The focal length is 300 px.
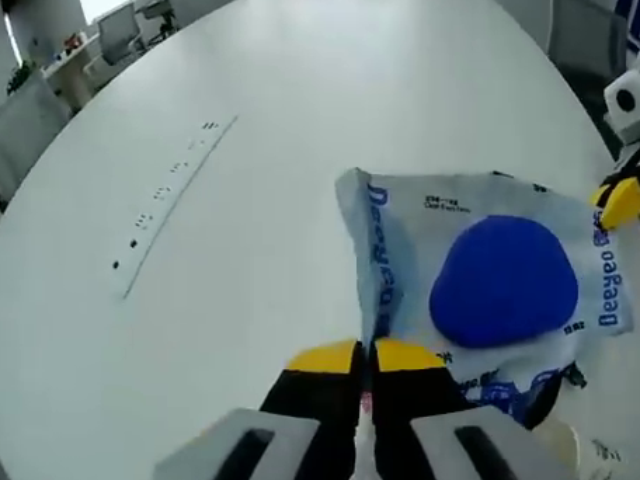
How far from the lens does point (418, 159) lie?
0.991 ft

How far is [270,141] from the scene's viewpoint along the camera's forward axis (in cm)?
34.7

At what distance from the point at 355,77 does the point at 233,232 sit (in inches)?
12.34

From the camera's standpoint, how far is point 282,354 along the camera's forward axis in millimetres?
214

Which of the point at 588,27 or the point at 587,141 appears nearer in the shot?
the point at 587,141

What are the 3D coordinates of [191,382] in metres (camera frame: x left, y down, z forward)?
(0.109, 0.117, 0.207)

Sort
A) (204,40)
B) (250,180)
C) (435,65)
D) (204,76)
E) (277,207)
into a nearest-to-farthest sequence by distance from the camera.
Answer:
(277,207), (250,180), (435,65), (204,76), (204,40)

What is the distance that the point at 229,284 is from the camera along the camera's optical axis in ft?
0.823

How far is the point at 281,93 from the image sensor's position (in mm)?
410

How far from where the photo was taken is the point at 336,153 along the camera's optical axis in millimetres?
320

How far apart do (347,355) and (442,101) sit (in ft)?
1.268

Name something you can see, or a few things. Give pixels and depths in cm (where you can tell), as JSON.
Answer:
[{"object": "cup", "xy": [578, 451]}, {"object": "worktop", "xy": [329, 86], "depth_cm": 40.6}]

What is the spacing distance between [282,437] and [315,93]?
1.407ft

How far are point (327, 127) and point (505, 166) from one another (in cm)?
22.2

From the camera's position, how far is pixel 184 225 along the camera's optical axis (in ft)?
0.959

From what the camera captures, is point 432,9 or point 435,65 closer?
point 435,65

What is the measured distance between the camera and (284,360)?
0.694ft

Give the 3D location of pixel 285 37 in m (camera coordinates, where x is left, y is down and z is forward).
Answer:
(0.097, -0.459, 0.564)
